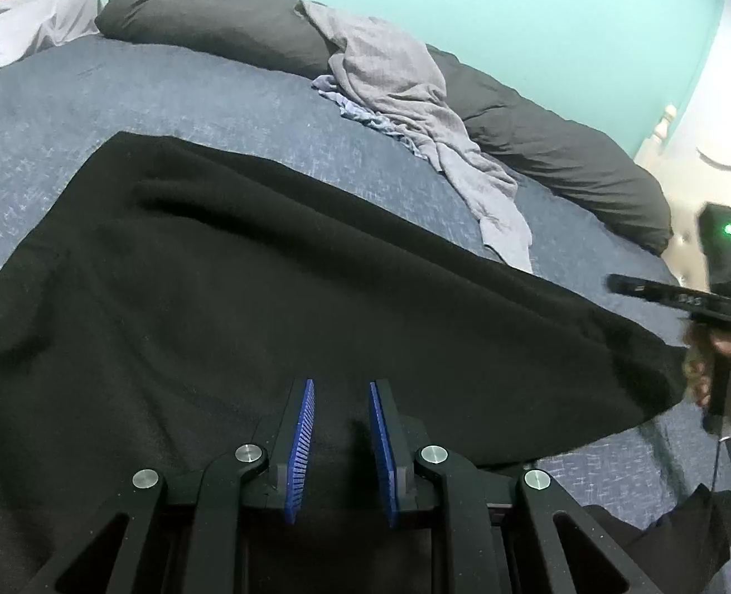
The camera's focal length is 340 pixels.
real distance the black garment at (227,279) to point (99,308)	2.7 in
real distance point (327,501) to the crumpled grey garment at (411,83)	27.6 in
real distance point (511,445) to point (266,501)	6.3 in
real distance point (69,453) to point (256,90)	22.3 in
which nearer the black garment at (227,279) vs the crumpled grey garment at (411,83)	The black garment
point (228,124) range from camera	13.7 in
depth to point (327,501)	4.4 in
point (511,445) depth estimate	6.8 in
